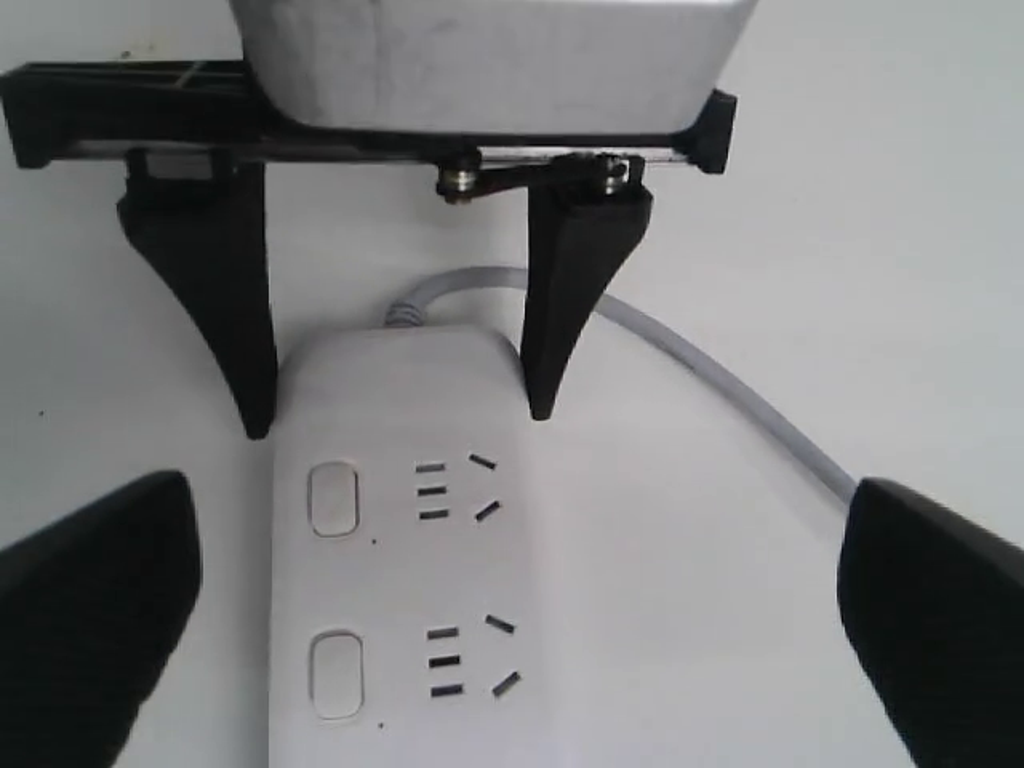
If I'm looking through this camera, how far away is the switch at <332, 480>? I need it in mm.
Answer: 213 mm
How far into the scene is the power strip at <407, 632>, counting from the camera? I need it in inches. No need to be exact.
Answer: 8 in
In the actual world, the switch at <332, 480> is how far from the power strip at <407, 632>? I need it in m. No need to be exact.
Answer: 0.04 m
